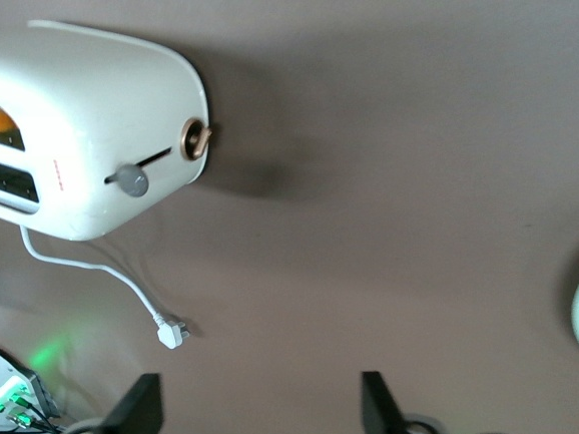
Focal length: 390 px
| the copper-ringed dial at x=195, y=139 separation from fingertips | 25 centimeters. |
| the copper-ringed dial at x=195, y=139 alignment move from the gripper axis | Left by 8 centimeters, up by 12 centimeters. |
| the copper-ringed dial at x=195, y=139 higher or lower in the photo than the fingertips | Higher. |
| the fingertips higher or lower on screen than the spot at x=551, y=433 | Higher. |
